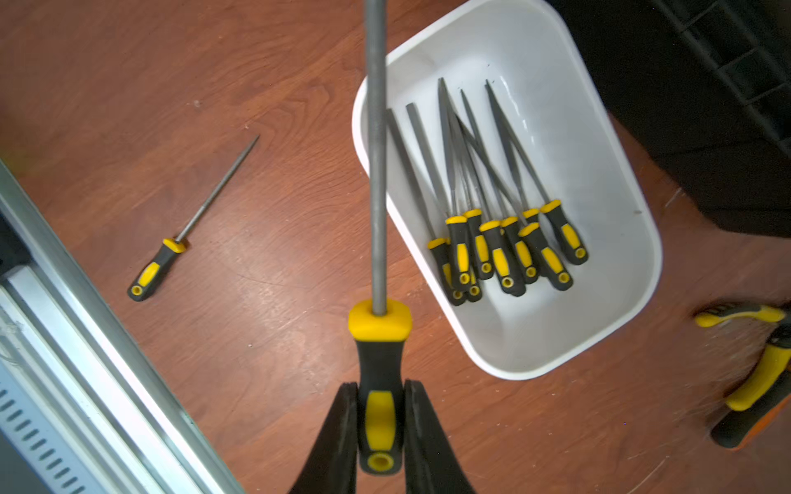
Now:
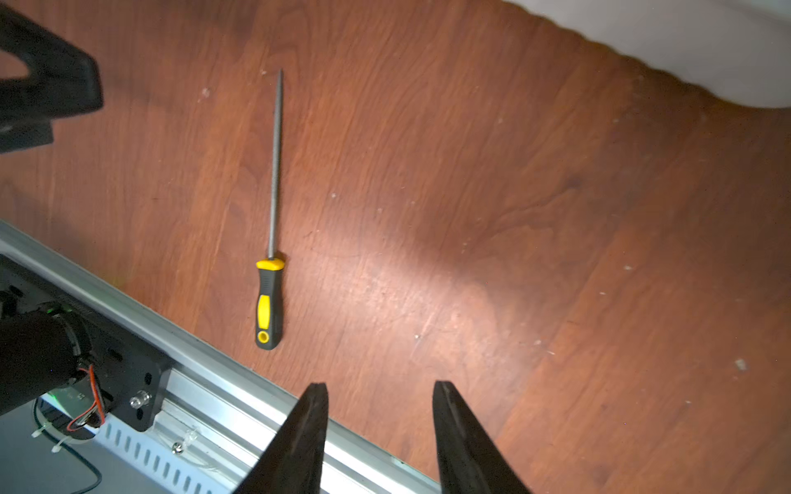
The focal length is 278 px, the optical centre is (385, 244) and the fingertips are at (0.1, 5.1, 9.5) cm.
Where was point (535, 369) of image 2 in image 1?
[308, 398]
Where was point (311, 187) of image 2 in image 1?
[235, 216]
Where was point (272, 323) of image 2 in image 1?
[150, 285]
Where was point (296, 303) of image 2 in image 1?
[177, 280]
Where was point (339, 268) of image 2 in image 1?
[224, 276]
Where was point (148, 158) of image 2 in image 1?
[117, 105]
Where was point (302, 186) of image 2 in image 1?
[230, 211]
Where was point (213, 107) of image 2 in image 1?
[196, 116]
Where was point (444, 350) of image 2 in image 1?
[262, 361]
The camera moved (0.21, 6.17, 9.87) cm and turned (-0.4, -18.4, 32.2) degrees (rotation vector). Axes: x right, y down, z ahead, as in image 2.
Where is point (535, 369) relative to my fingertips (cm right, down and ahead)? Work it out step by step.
Same point in image 1: (308, 398)
Lens distortion: small, but non-square pixels can throw off triangulation
Depth ~ 17.4 cm
Right of the camera ~ 9.4 cm
Down from the camera ~ 7.3 cm
From the fingertips = (right, down, depth) - fingertips = (9.4, 7.3, 17.4) - (0.1, 5.1, 9.5) = (9.3, 2.2, 7.9) cm
Between the fingers? no
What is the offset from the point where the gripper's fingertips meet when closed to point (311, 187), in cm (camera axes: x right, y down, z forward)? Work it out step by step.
Same point in image 1: (235, 216)
Lens distortion: small
Without the rotation = (235, 216) rotated by (0.4, 18.4, -32.2) degrees = (339, 270)
Disparity in y = 270 - 187 = 83 px
Pixels from centre = 270 - 244 = 26 px
Depth = (focal length * move down - pixels from centre * move ahead) / disparity = (278 * 6.17 - 26 * 9.87) / 83 = (1715.26 - 256.62) / 83 = 1458.64 / 83 = 17.6 cm
Right of the camera ~ -4.7 cm
Down from the camera ~ -3.3 cm
From the fingertips = (right, down, depth) - fingertips = (-4.7, -3.3, 17.6) - (0.1, 5.1, 9.5) = (-4.8, -8.4, 8.1) cm
Between the fingers? no
